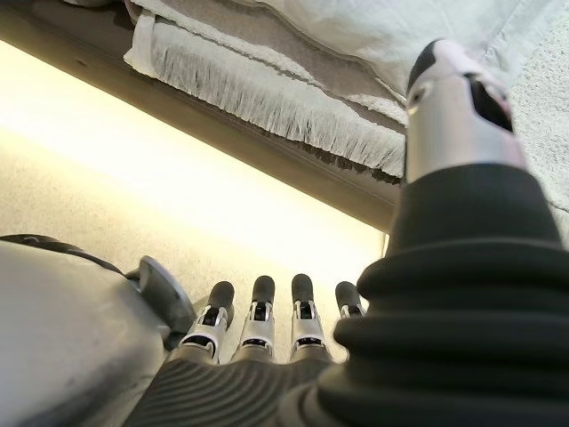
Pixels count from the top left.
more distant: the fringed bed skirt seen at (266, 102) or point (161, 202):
point (161, 202)
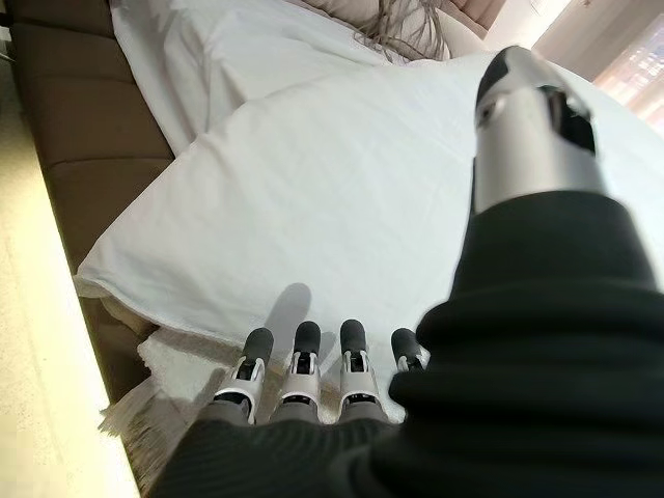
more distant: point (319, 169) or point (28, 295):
point (28, 295)
